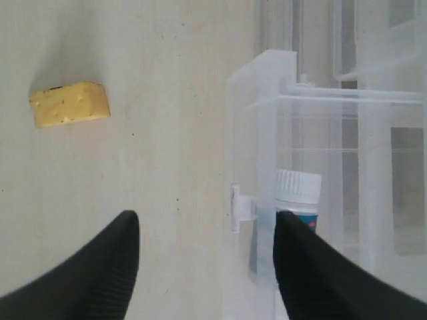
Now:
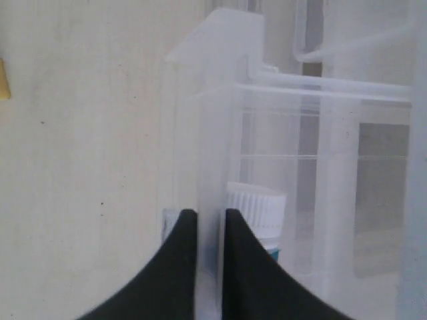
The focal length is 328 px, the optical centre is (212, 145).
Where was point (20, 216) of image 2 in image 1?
[116, 208]
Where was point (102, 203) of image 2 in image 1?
[177, 199]
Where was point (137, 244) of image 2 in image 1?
[204, 235]
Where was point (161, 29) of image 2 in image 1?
[221, 57]
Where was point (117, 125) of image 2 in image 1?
[187, 135]
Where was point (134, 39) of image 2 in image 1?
[200, 66]
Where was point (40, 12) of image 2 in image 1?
[130, 49]
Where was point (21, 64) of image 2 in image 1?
[117, 90]
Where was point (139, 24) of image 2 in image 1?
[203, 54]
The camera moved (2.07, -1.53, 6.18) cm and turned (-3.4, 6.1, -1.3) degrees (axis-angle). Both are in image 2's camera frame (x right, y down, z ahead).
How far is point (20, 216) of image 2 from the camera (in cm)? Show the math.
In image 1: (116, 208)
Lens distortion: small
Corrected for the turn = (116, 208) rotated by (3.4, -6.1, 1.3) degrees = (77, 187)
Disparity in x = 77 - 20 = 57 px
Pixels from centre = 77 - 212 = -135 px
Depth = (focal length · move right - pixels from centre · move ahead) / disparity = (328 · 2.07 - (-135) · 6.18) / 57 = (678.96 - (-834.3)) / 57 = 1513.26 / 57 = 26.5 cm
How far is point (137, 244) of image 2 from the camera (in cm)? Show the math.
In image 1: (204, 235)
Lens distortion: small
Corrected for the turn = (204, 235) rotated by (3.4, -6.1, 1.3) degrees = (167, 214)
Disparity in x = 167 - 137 = 30 px
Pixels from centre = 167 - 212 = -45 px
Depth = (focal length · move right - pixels from centre · move ahead) / disparity = (328 · 2.07 - (-45) · 6.18) / 30 = (678.96 - (-278.1)) / 30 = 957.06 / 30 = 31.9 cm
